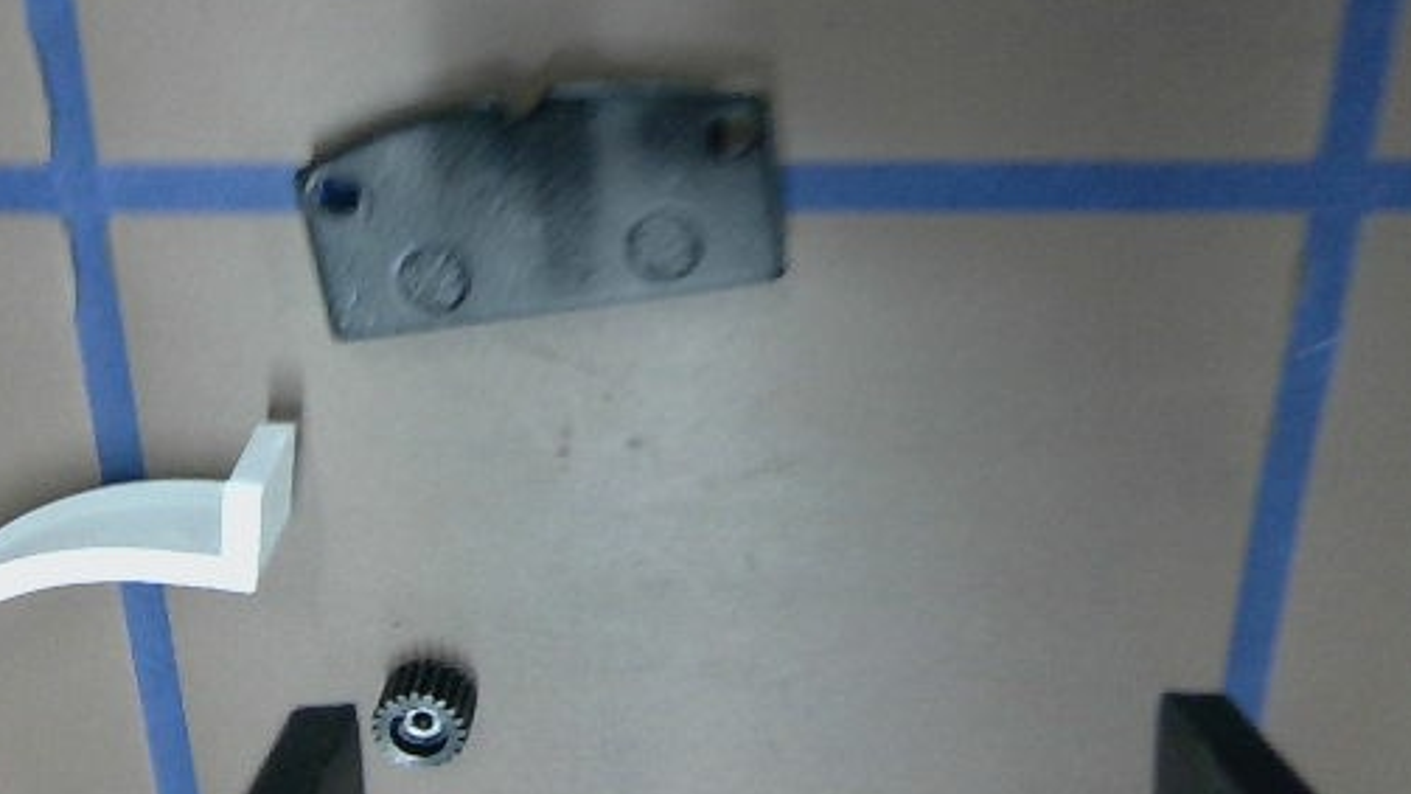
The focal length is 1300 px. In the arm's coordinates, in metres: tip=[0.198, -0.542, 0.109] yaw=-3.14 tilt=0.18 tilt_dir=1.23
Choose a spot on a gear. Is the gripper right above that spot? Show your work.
Gear: pixel (424, 716)
Where the gripper would land: (746, 396)
Gap right in the picture: about -0.071 m
Gap up in the picture: about -0.077 m
Picture right, in the arm's axes = (cos(yaw), sin(yaw)) = (cos(-3.14), sin(-3.14)) = (-1.000, -0.002)
Picture up, in the arm's axes = (-sin(yaw), cos(yaw)) = (0.002, -1.000)
Move = gap right * picture right + gap up * picture up = -0.071 * (-1.000, -0.002) + (-0.077) * (0.002, -1.000) = (0.071, 0.077) m
Target = tip + move = (0.198, -0.542) + (0.071, 0.077) = (0.269, -0.465) m
Distance to move = sqrt(0.071^2 + 0.077^2) = 0.105 m
Lined up (within 0.02 m)? 0.105 >= 0.02, so no
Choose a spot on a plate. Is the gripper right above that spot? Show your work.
Plate: pixel (545, 209)
Where the gripper would land: (746, 396)
Gap right in the picture: about -0.037 m
Gap up in the picture: about 0.043 m
Picture right, in the arm's axes = (cos(yaw), sin(yaw)) = (cos(-3.14), sin(-3.14)) = (-1.000, -0.002)
Picture up, in the arm's axes = (-sin(yaw), cos(yaw)) = (0.002, -1.000)
Move = gap right * picture right + gap up * picture up = -0.037 * (-1.000, -0.002) + 0.043 * (0.002, -1.000) = (0.037, -0.043) m
Target = tip + move = (0.198, -0.542) + (0.037, -0.043) = (0.235, -0.585) m
Distance to move = sqrt(0.037^2 + (-0.043)^2) = 0.057 m
Lined up (within 0.02 m)? 0.057 >= 0.02, so no
